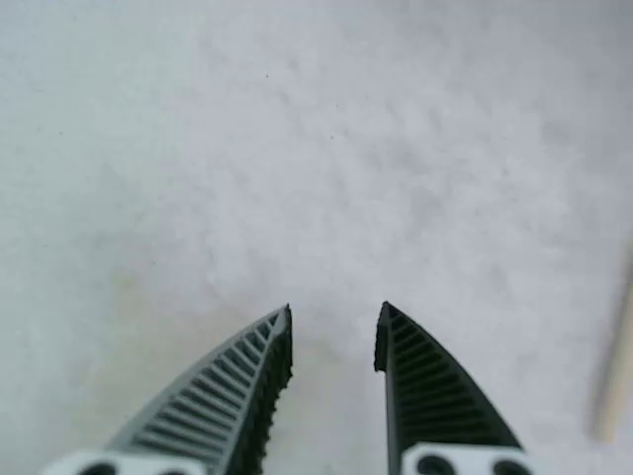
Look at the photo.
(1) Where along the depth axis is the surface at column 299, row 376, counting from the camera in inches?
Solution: 6.3 in.
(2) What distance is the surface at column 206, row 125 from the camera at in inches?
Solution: 7.2 in.
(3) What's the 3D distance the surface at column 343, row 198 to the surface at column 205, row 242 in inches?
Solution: 2.3 in.
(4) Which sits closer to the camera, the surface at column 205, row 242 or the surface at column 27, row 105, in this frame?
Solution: The surface at column 205, row 242.
